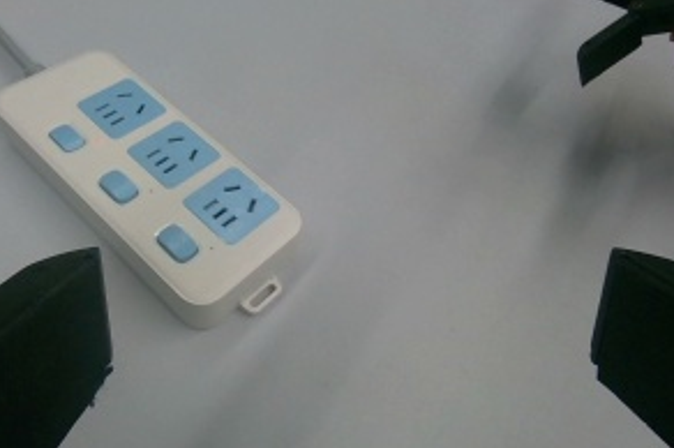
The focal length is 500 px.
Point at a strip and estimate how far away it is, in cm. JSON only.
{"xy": [151, 181], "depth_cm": 23.8}
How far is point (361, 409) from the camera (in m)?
0.221
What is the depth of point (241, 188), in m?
0.243
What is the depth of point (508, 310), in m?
0.262
